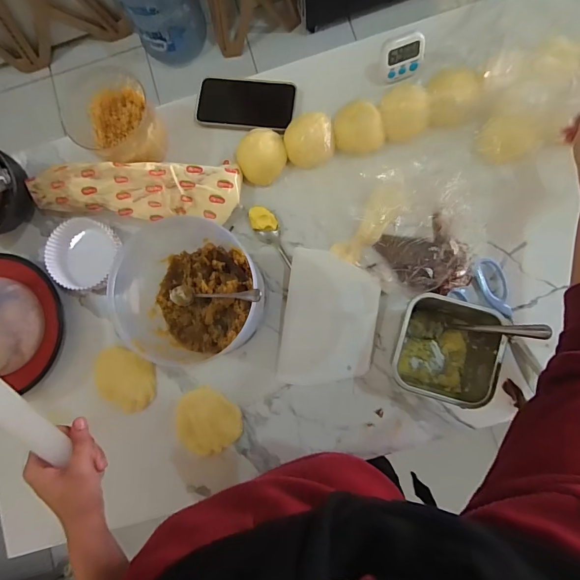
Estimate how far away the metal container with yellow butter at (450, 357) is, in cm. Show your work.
Edge pixels: (399, 337), (501, 365)
Real size ≈ 13.7 cm
Size in the image = √((501 − 399)² + (365 − 337)²) = 106 px
Focal length ≈ 380 px
Distance from the camera = focal length × real size ÷ size in the image = 380 × 13.7 ÷ 106 = 49.1 cm
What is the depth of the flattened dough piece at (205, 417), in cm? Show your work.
Edge pixels: (208, 387), (208, 456)
Real size ≈ 9.7 cm
Size in the image = 456 − 387 = 69 px
Distance from the camera = focal length × real size ÷ size in the image = 380 × 9.7 ÷ 69 = 53.4 cm
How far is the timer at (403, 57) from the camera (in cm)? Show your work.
Edge pixels: (420, 32), (385, 82)
Real size ≈ 8.7 cm
Size in the image = √((420 − 385)² + (82 − 32)²) = 61 px
Distance from the camera = focal length × real size ÷ size in the image = 380 × 8.7 ÷ 61 = 54.2 cm
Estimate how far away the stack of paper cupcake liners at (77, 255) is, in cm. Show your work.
Edge pixels: (44, 246), (120, 246)
Real size ≈ 11.0 cm
Size in the image = 120 − 44 = 76 px
Distance from the camera = focal length × real size ÷ size in the image = 380 × 11.0 ÷ 76 = 55.0 cm
